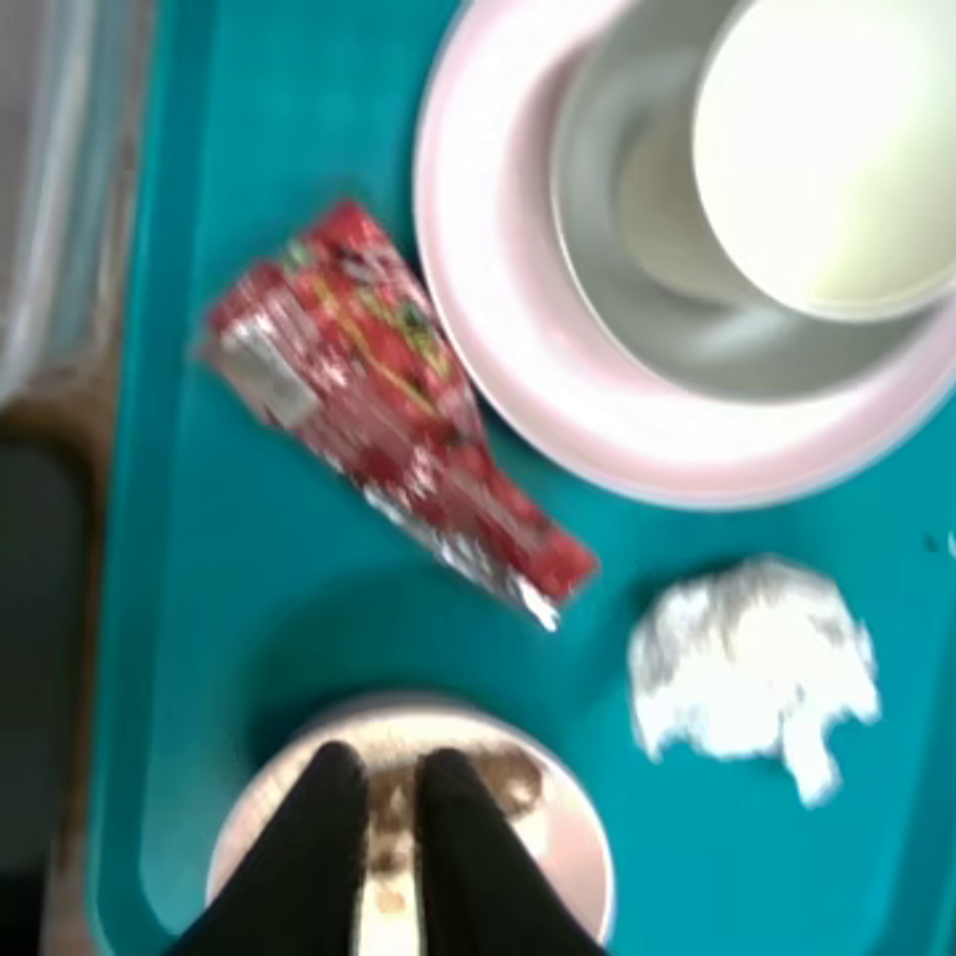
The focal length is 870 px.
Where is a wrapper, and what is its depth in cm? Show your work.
Pixel: (391, 426)
Opposite edges: (269, 261), (541, 625)
Apparent span = √((541 − 269)² + (625 − 261)²) = 454 px
Real span ≈ 13.3 cm
Distance from the camera = focal length × real span / apparent span = 870 × 13.3 / 454 = 25.5 cm
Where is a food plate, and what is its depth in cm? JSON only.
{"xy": [564, 824], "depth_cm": 26.8}
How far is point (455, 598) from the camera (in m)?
0.289
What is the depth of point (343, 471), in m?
0.259
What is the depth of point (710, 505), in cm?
29.0
